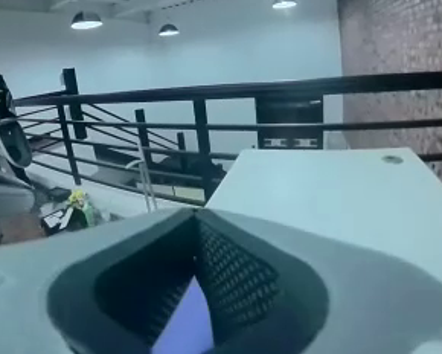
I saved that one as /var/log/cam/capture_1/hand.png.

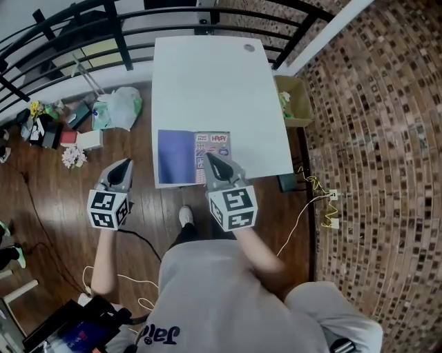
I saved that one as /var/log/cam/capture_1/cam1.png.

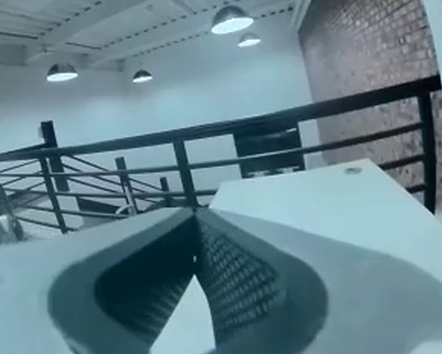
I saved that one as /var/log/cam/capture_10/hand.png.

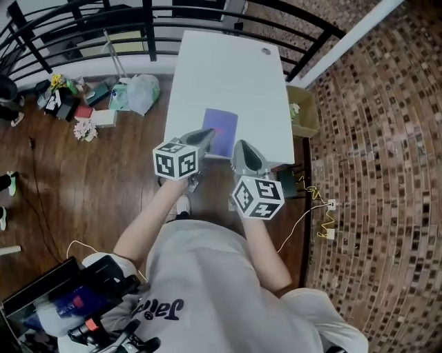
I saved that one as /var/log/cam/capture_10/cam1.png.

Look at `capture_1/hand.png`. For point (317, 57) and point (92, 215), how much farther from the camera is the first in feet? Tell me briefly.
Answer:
Around 11.2ft deeper.
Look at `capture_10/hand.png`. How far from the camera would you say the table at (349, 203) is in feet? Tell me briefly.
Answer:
Somewhere near 2.1ft.
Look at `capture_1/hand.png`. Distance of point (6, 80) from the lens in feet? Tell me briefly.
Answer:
9.6ft, roughly.
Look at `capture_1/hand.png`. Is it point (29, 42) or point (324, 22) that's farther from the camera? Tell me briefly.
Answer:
Point (324, 22) is the more distant one.
